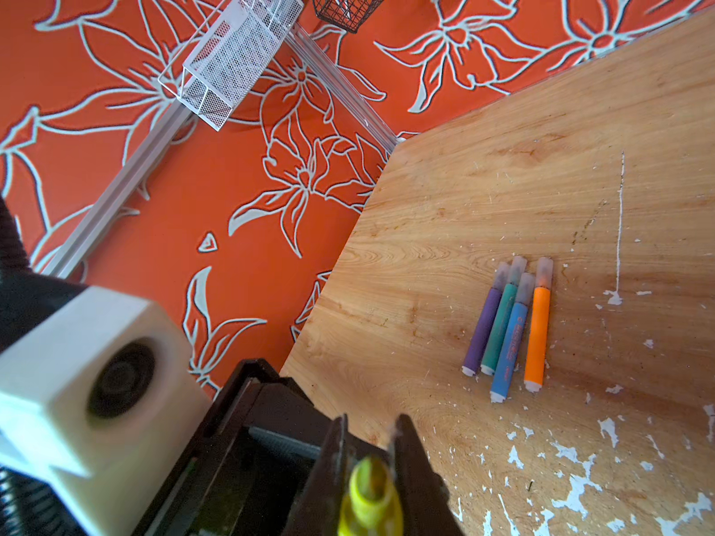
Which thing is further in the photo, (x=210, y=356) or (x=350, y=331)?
(x=210, y=356)

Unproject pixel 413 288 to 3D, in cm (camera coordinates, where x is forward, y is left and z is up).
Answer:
(48.3, -9.1, -3.0)

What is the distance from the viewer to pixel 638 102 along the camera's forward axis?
1.103 feet

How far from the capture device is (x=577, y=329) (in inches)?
10.91

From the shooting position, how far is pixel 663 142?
295 millimetres

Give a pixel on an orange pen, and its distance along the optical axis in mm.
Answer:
[537,334], 292 mm

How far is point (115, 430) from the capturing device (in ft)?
0.259

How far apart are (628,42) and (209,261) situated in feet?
2.622

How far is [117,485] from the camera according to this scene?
3.83 inches

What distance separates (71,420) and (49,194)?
2.123 feet

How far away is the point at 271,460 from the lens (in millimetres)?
138

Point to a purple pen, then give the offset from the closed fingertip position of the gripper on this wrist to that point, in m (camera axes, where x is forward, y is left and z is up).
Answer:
[481,334], offset (0.241, -0.138, -0.022)

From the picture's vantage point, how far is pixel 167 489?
0.379ft

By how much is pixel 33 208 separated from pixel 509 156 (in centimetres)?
76.8

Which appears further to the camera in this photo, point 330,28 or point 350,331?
point 330,28

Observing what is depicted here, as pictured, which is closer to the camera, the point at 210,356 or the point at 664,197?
the point at 664,197

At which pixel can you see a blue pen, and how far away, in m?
[510, 345], 0.306 m

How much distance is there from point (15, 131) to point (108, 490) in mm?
662

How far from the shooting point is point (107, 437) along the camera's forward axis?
0.077 metres

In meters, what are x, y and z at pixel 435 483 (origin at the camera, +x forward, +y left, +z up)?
(0.066, -0.017, -0.044)
